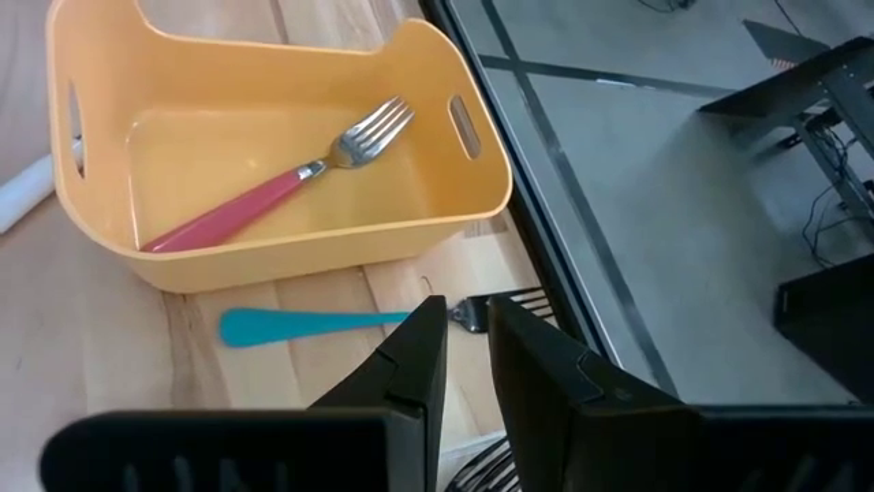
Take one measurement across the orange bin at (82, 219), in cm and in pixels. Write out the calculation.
True size ~ 20.3 cm
Edge pixels: (51, 146), (503, 146)
Size in pixels = 503 - 51 = 452 px
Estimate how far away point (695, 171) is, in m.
2.133
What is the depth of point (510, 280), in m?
0.315
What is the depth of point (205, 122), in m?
0.270
